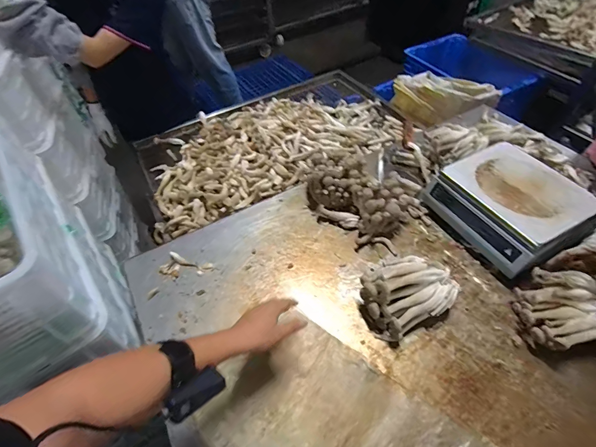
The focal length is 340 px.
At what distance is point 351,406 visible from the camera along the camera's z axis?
1.845 ft

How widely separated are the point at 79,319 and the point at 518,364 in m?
0.737

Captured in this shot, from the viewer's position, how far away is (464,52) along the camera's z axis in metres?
1.914

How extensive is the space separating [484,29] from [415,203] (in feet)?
5.162

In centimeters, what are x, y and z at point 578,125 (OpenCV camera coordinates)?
(123.0, -43.2, 154.2)

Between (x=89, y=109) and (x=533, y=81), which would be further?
(x=533, y=81)

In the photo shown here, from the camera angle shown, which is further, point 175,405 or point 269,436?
point 269,436

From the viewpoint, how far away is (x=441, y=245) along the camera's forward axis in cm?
77.5

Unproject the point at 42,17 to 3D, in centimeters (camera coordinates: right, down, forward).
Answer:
(-63.6, -51.2, 80.5)

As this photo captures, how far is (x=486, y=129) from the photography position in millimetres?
984

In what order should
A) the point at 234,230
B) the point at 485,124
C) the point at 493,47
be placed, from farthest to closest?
the point at 493,47 > the point at 485,124 > the point at 234,230

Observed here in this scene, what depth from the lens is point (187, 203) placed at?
3.322 ft

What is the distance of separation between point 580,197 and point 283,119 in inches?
33.55

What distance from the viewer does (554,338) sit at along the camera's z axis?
1.936 ft

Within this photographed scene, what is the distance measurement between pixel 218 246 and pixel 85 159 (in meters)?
0.667

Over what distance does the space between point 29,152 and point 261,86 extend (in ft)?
6.610

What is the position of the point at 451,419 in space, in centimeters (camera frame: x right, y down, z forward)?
(24.5, 31.5, 55.2)

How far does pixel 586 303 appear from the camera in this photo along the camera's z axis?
63.1 centimetres

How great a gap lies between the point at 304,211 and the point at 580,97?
1467mm

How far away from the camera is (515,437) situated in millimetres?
541

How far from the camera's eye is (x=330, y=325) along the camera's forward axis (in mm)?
660

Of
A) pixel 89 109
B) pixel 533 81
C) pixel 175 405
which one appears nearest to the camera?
pixel 175 405

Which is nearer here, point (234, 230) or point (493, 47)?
point (234, 230)
